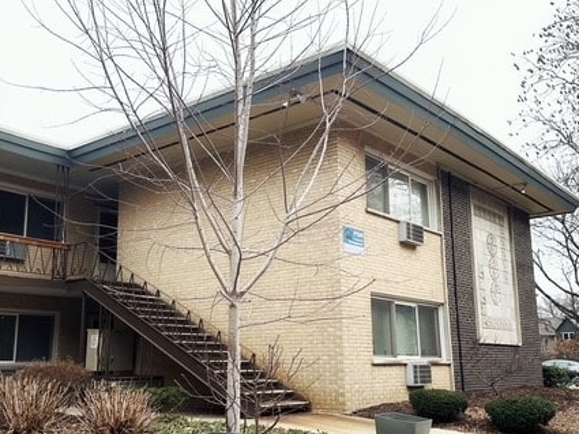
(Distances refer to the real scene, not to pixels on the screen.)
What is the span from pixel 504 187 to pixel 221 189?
8347 mm

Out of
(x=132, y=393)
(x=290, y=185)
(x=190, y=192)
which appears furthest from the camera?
(x=290, y=185)

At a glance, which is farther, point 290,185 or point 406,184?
point 406,184

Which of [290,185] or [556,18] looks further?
[290,185]

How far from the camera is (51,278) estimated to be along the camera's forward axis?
46.5 ft

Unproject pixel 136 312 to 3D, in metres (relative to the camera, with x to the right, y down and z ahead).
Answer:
(-3.05, 1.90, 12.82)

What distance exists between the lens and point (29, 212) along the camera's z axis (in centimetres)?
1605

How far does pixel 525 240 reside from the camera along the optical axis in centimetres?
2043

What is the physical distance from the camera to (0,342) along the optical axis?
581 inches

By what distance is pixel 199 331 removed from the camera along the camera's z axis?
13525 millimetres

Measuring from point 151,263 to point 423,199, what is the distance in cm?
660

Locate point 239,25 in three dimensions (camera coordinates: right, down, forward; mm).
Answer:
(-545, -2060, 7105)

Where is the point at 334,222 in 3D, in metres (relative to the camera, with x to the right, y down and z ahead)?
(0.83, 0.11, 12.11)

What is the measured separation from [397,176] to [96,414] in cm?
909

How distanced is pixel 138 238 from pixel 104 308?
227 cm

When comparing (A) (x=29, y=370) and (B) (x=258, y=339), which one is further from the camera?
(B) (x=258, y=339)

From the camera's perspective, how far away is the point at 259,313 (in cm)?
1291

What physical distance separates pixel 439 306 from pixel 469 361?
5.25ft

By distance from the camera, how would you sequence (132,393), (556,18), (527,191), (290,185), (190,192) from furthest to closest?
(527,191) → (290,185) → (556,18) → (132,393) → (190,192)

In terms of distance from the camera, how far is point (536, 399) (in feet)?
33.5

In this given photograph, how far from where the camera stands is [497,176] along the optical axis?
1707 cm

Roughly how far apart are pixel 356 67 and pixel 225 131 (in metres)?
4.15

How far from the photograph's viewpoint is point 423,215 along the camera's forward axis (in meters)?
15.4
